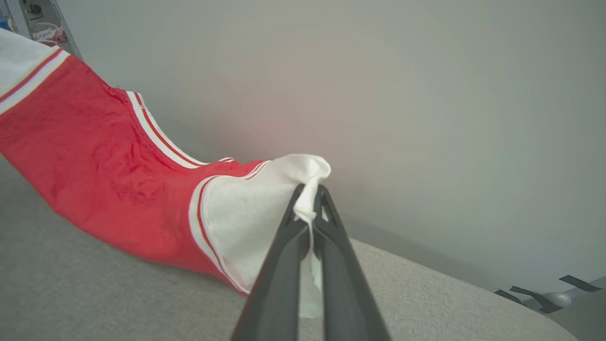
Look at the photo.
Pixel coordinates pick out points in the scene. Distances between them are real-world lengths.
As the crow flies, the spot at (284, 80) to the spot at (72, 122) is 10.2 inches.
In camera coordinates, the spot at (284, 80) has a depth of 13.8 inches.
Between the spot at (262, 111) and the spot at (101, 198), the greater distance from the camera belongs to the spot at (262, 111).
